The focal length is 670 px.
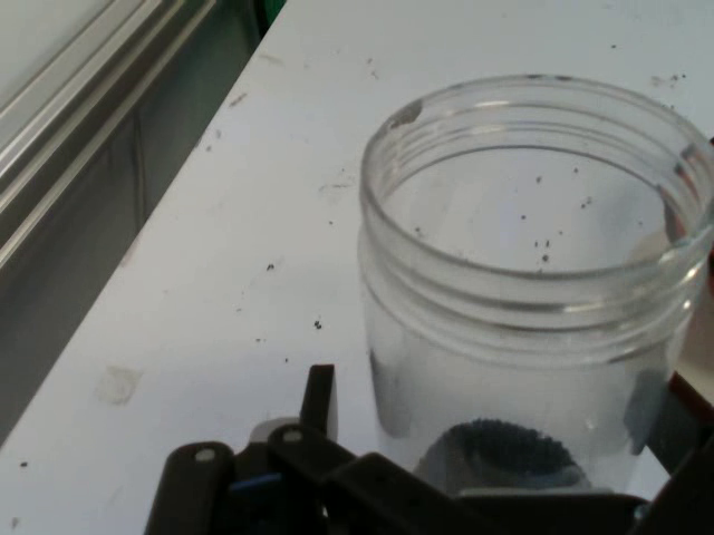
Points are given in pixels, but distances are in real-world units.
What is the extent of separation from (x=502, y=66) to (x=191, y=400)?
0.314 metres

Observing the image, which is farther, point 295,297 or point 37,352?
point 37,352

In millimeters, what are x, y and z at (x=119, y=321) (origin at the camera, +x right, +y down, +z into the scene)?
(-122, 28, 349)

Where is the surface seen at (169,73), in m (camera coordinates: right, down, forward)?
(-0.179, -0.186, 0.648)

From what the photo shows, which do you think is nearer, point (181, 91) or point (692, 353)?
point (692, 353)

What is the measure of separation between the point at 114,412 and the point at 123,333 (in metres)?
0.047

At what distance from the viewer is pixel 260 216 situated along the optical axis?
39.4 cm

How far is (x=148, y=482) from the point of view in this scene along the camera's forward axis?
0.286 metres

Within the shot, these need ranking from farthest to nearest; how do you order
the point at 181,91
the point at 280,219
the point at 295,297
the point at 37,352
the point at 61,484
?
the point at 181,91 > the point at 37,352 > the point at 280,219 > the point at 295,297 > the point at 61,484

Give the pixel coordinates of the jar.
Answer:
[523,278]

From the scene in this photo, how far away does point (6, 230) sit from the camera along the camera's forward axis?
1.544ft

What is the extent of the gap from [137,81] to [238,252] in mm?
297

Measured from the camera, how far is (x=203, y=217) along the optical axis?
39.8 cm

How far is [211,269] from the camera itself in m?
0.368

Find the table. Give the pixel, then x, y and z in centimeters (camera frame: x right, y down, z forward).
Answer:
(211, 278), at (-7.9, 0.6, 36.4)

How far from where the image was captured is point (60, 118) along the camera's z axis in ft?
1.681

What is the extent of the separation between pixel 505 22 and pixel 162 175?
1.452 ft

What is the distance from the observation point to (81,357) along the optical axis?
1.102 ft

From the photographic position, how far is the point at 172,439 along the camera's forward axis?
0.298 meters
